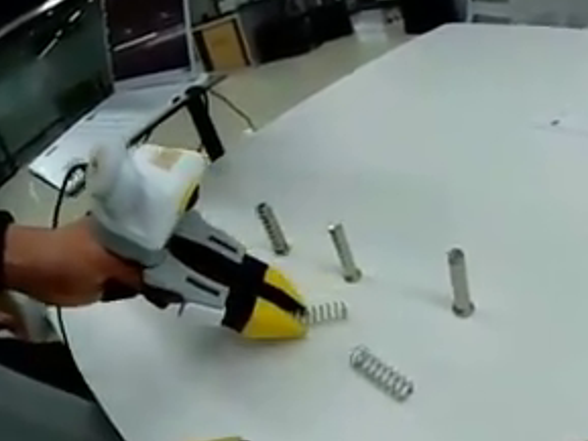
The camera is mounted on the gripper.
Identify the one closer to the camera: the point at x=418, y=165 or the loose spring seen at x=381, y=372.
The loose spring seen at x=381, y=372.
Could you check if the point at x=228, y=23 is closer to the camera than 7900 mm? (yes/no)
yes
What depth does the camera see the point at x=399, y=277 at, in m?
It's 0.356 m away.
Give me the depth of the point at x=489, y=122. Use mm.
531 mm, roughly.
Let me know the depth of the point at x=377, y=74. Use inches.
The depth is 33.5 in.
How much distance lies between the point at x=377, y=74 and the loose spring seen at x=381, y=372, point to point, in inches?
I'd say 28.0 in.
